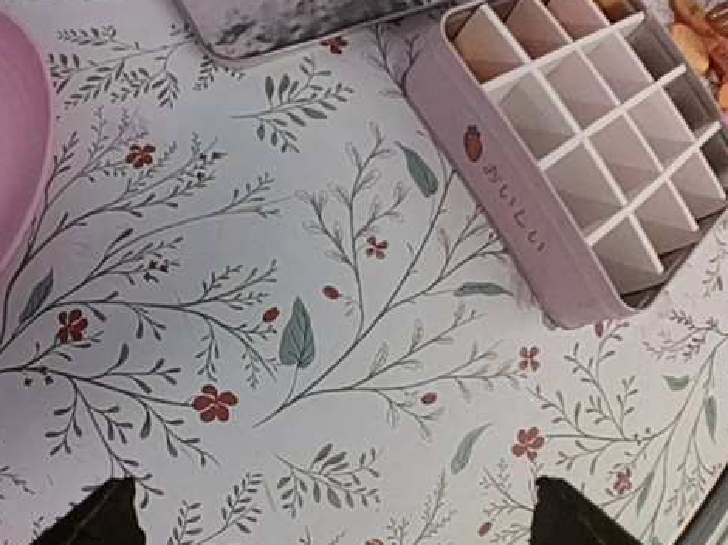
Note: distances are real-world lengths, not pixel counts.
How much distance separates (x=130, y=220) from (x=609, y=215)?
24.1cm

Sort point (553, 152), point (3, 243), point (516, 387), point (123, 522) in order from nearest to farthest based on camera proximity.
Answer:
1. point (123, 522)
2. point (3, 243)
3. point (553, 152)
4. point (516, 387)

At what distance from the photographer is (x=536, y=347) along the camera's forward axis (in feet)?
0.913

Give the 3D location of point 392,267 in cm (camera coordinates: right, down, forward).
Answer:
(1.4, -0.3, 26.5)

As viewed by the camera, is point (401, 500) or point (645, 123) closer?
point (401, 500)

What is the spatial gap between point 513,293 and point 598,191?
72mm

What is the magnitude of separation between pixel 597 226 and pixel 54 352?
0.882ft

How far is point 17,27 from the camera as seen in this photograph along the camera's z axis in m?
0.208

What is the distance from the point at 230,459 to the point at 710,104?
36.4 centimetres

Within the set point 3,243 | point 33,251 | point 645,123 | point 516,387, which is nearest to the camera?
point 3,243

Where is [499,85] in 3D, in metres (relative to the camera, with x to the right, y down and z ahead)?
(0.069, -0.093, 0.249)

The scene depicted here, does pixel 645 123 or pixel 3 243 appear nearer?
pixel 3 243

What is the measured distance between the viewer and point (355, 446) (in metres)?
0.242

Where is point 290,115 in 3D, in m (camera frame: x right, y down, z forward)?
(-0.038, -0.083, 0.268)

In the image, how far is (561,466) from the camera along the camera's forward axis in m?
0.268

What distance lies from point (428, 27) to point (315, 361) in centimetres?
21.4

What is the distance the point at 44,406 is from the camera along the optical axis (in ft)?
0.676

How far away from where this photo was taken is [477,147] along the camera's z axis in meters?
0.260

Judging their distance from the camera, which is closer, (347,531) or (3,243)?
(3,243)

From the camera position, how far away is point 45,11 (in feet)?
0.791

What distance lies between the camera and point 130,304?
0.227m

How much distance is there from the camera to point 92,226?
0.229 metres

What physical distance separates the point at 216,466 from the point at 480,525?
0.137 m
